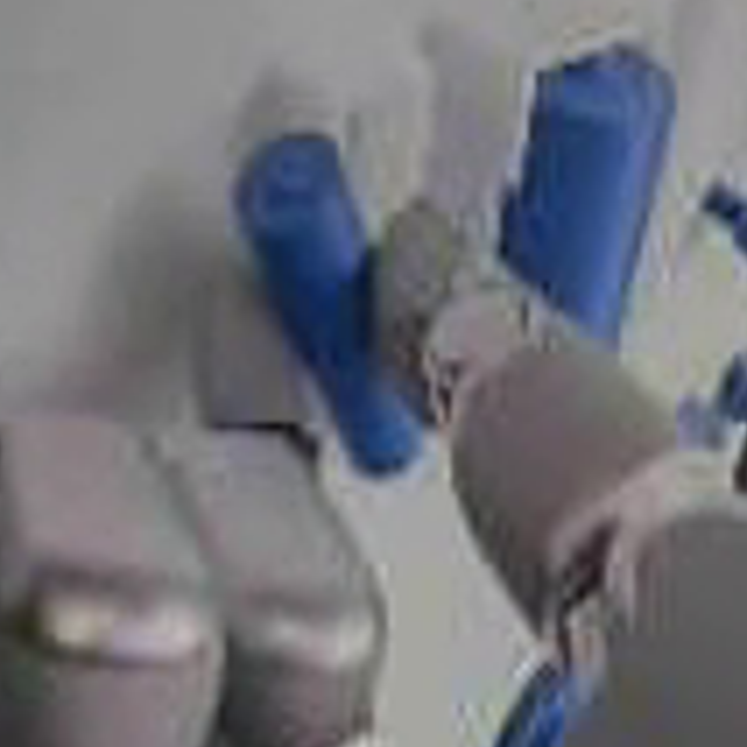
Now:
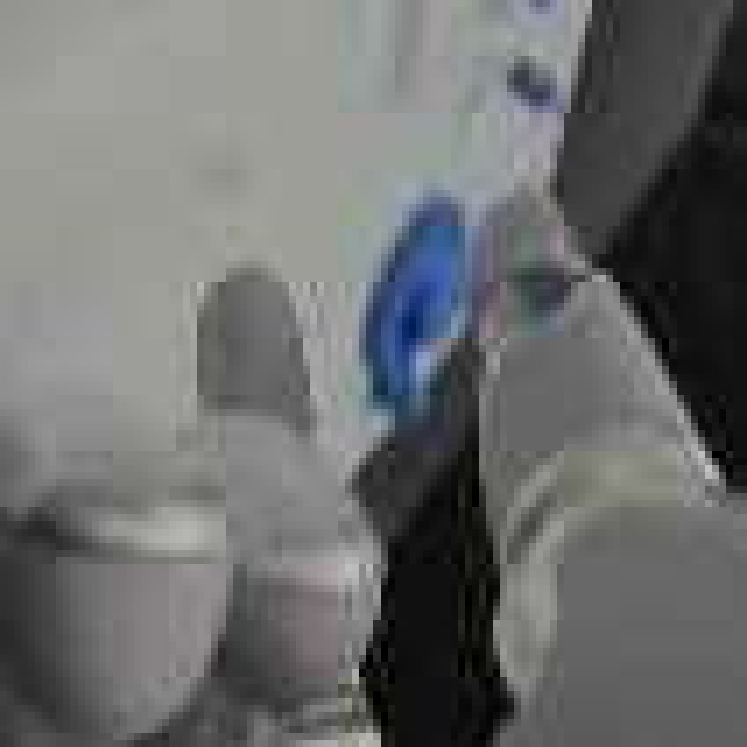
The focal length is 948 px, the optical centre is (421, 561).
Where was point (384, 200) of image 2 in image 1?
[510, 675]
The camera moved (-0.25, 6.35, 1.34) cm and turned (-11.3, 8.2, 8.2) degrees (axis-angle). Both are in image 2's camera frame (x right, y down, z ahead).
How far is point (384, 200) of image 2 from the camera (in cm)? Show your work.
Match in image 1: (510, 675)
Lens distortion: too large to triangulate
Estimated depth ≈ 32.2 cm
